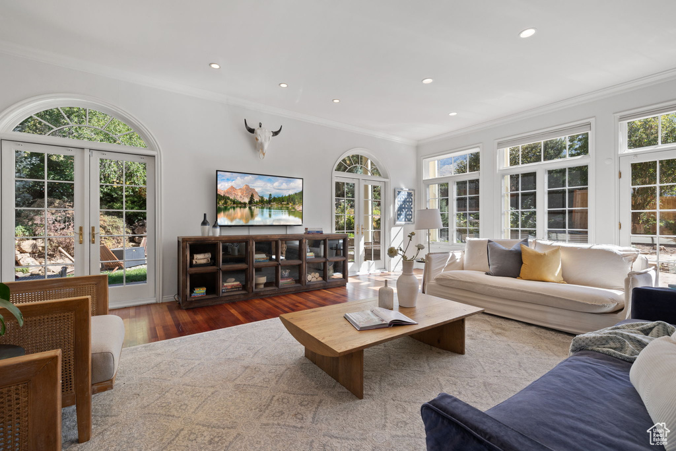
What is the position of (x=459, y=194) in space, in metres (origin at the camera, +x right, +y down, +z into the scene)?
(2.39, -0.61, 5.91)

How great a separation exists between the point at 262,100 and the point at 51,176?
2.61 metres

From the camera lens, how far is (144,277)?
12.3 ft

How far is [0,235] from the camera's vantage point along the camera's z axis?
2998 millimetres

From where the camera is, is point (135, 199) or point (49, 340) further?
point (135, 199)

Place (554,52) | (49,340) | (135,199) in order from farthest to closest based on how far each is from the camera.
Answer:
1. (135,199)
2. (554,52)
3. (49,340)

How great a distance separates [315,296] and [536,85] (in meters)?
4.02

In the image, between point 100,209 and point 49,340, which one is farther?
point 100,209

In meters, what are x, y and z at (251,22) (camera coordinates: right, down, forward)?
(-0.76, -1.79, 2.64)

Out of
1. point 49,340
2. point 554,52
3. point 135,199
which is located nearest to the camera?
point 49,340

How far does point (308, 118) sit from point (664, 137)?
4680 millimetres

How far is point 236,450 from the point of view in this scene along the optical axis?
1334 mm

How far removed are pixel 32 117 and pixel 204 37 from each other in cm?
210

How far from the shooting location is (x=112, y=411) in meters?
1.61

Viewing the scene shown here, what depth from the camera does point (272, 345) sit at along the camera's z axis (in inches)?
97.6

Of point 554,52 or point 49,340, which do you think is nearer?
point 49,340

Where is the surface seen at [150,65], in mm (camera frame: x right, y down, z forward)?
(-2109, -1794, 3367)

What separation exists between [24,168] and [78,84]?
105 centimetres

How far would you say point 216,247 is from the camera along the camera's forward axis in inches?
149

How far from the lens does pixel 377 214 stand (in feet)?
20.0

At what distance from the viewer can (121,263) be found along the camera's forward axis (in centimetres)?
360

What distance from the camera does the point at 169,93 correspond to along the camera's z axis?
3.82m

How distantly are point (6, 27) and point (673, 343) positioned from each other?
4.98 meters
